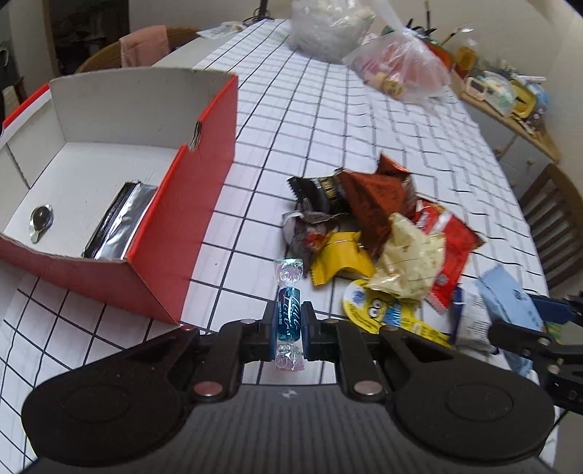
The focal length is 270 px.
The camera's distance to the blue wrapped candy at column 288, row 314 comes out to 135 millimetres.
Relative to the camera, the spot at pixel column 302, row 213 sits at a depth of 218 millimetres.
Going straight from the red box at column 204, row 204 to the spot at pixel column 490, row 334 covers 242 millimetres.
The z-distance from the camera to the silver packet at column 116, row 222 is 207 millimetres.
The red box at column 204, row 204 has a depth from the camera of 222 millimetres.
